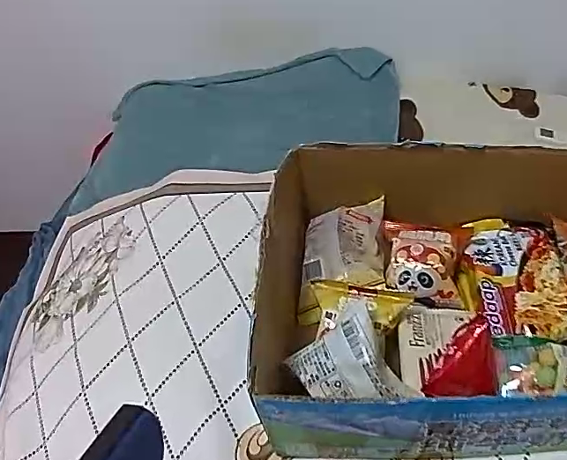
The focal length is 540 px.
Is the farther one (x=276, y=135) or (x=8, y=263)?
(x=8, y=263)

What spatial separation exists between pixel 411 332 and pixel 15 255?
1.617 metres

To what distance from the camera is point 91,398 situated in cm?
44.7

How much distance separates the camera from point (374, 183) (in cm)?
50.0

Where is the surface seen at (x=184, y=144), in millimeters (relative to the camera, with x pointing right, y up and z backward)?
(-229, 193, -1239)

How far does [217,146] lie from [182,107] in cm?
16.2

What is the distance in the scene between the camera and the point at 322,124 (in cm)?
118.5

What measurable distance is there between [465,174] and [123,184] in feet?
2.916

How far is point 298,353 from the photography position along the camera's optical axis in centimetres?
40.4

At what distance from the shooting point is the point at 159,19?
1.238 meters

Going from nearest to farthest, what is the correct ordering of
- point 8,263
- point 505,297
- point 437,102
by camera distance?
1. point 505,297
2. point 437,102
3. point 8,263

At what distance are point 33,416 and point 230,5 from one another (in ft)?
3.322

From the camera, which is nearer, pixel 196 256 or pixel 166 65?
pixel 196 256

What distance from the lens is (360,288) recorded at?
443 millimetres

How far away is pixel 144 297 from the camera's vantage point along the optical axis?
20.35 inches

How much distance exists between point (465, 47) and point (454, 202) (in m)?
0.798

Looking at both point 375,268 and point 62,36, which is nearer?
point 375,268

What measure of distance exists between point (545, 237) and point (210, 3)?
38.98 inches

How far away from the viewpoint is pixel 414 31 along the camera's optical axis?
115.6 cm

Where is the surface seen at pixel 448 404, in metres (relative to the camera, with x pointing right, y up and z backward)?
(0.095, -0.103, -0.302)

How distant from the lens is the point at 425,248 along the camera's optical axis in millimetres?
462

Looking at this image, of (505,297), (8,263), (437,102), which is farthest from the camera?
(8,263)

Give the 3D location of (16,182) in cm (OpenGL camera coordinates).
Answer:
(-88.7, 15.7, -166.0)
